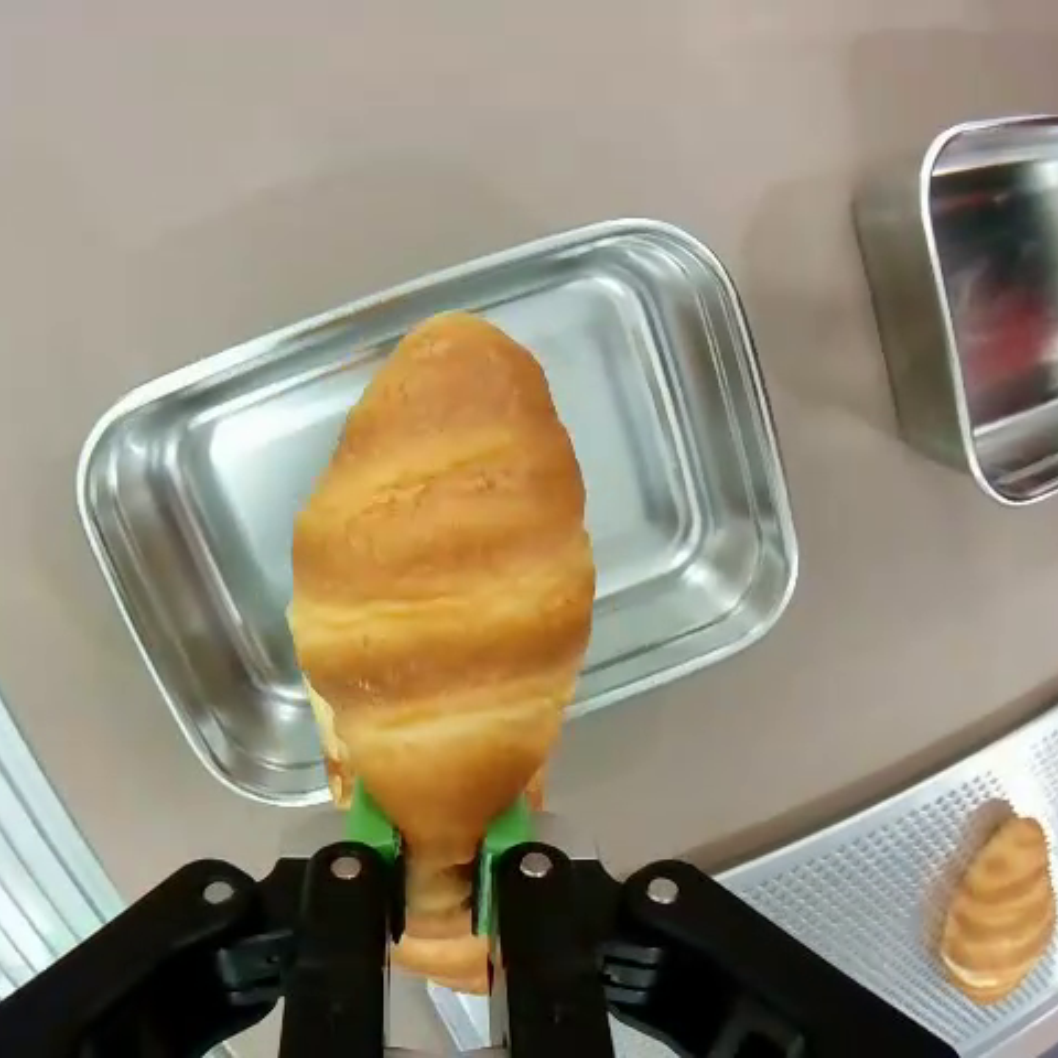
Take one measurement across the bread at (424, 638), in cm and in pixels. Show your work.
Real size ≈ 4.4 cm
Edge pixels: (293, 600), (575, 683)
Apparent size = √((575 − 293)² + (683 − 600)²) = 294 px
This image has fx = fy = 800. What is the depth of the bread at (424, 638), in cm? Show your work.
Distance = focal length × real size / apparent size = 800 × 4.4 / 294 = 12.0 cm
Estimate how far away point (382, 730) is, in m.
0.113
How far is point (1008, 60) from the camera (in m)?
0.224
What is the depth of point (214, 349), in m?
0.245
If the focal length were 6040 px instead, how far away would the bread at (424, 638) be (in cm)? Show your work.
Distance = focal length × real size / apparent size = 6040 × 4.4 / 294 = 90.4 cm
